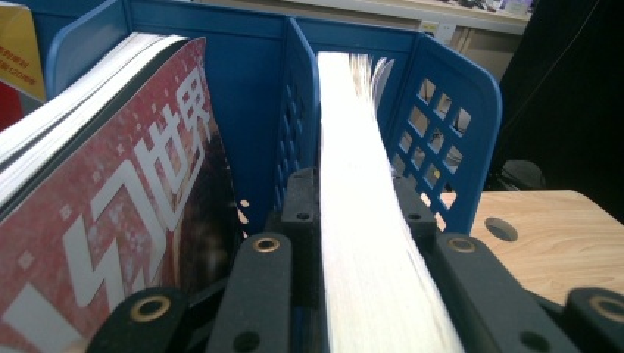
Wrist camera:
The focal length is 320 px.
- How far is the point at (196, 27) from me, looking through this camera?
- 166 mm
- How far is the point at (249, 69) from me, looking through this camera?
- 185 mm
- How far is the point at (349, 52) from me, looking through this camera?
- 193 mm
- How far is the point at (562, 175) from me, looking through this camera?
- 1446 mm
- How far is the point at (504, 244) from me, looking through this camera?
- 459 mm
- How far is the point at (150, 249) from me, looking through this camera?
- 108 mm
- Is the point at (125, 16) out past 200 mm from the camera?
- No
